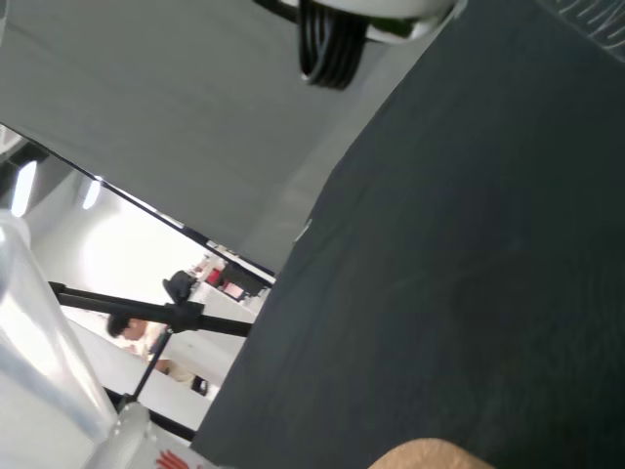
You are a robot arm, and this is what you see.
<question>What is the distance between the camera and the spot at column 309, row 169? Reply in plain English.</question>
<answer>It's roughly 178.8 cm from the lens.</answer>
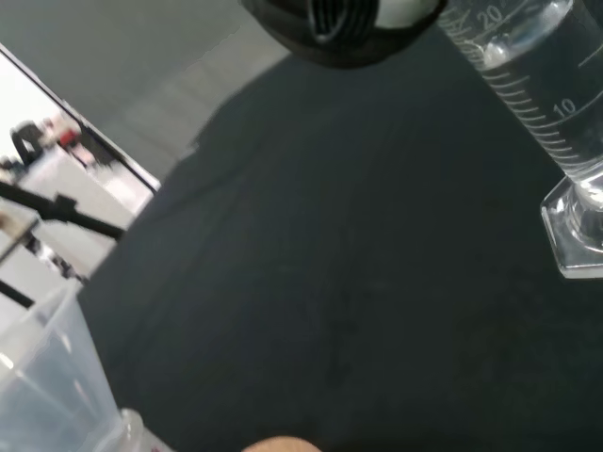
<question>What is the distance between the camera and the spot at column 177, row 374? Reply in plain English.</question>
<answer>It's roughly 37.0 cm from the lens.</answer>
